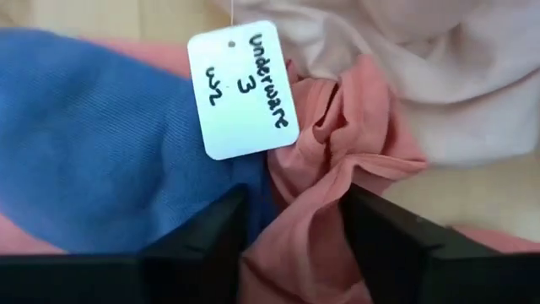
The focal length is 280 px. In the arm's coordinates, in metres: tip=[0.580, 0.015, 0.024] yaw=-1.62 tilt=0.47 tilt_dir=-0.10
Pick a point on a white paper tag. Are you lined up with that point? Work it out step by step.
White paper tag: at (248, 119)
Where the gripper would land: (294, 198)
Gap right in the image ≈ -0.017 m
Gap up in the image ≈ 0.028 m
Image right, in the arm's axes = (cos(yaw), sin(yaw)) = (cos(-1.62), sin(-1.62)) = (-0.049, -0.999)
Image up, in the arm's axes = (-sin(yaw), cos(yaw)) = (0.999, -0.049)
Move = gap right × image right + gap up × image up = -0.017 × (-0.049, -0.999) + 0.028 × (0.999, -0.049) = (0.029, 0.016) m
New position = tip + move = (0.580, 0.015) + (0.029, 0.016) = (0.609, 0.031) m
Length of the move = √(0.029² + 0.016²) = 0.033 m
Lined up (within 0.02 m)? 0.033 ≥ 0.02, so no
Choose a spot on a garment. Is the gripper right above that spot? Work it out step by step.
Garment: at (454, 49)
Where the gripper would land: (294, 198)
Gap right in the image ≈ 0.070 m
Gap up in the image ≈ 0.064 m
Image right, in the arm's axes = (cos(yaw), sin(yaw)) = (cos(-1.62), sin(-1.62)) = (-0.049, -0.999)
Image up, in the arm's axes = (-sin(yaw), cos(yaw)) = (0.999, -0.049)
Move = gap right × image right + gap up × image up = 0.070 × (-0.049, -0.999) + 0.064 × (0.999, -0.049) = (0.061, -0.073) m
New position = tip + move = (0.580, 0.015) + (0.061, -0.073) = (0.641, -0.058) m
Length of the move = √(0.061² + (-0.073)²) = 0.095 m
Lined up (within 0.02 m)? 0.095 ≥ 0.02, so no
